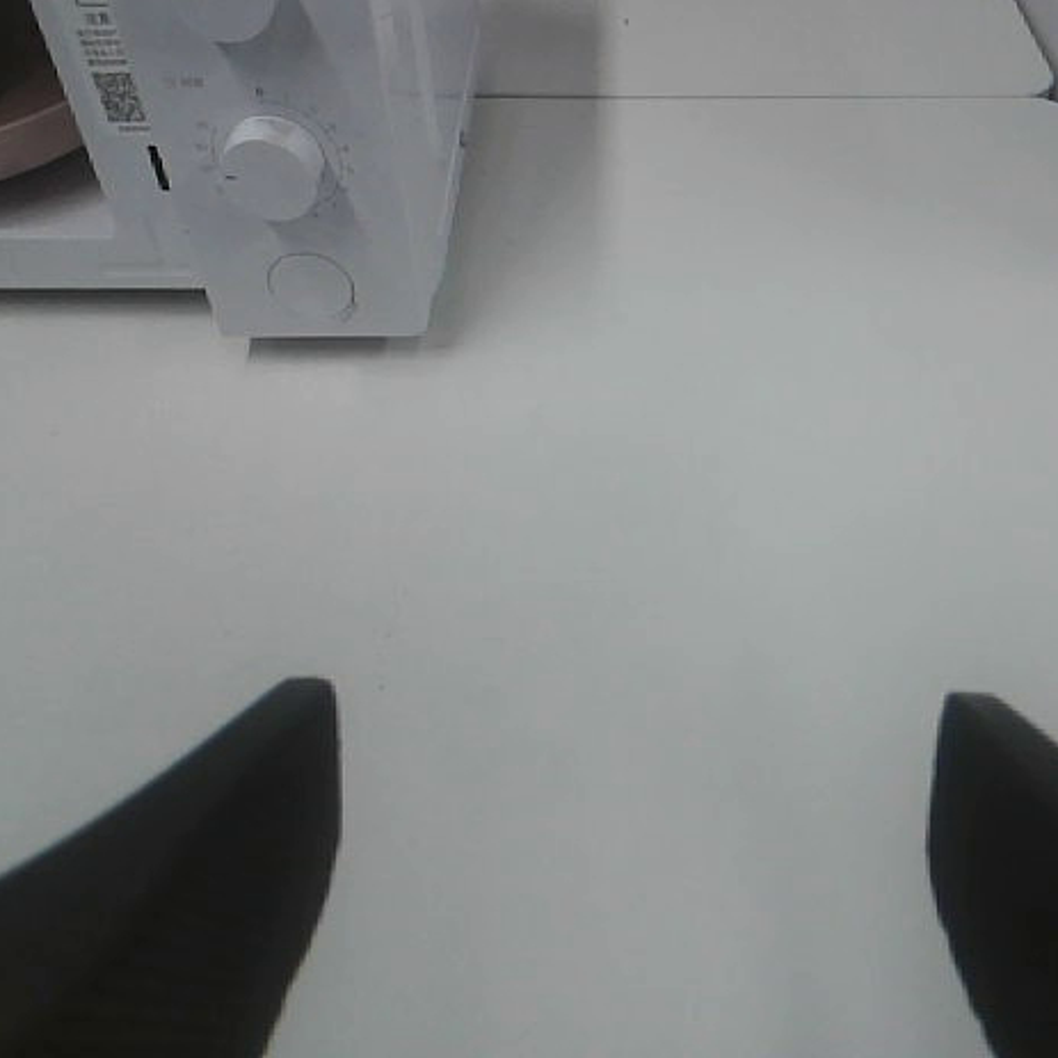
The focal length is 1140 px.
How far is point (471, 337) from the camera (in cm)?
53.3
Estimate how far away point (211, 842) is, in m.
0.081
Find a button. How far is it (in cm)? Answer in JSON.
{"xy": [309, 289], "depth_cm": 49.4}
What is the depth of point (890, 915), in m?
0.342
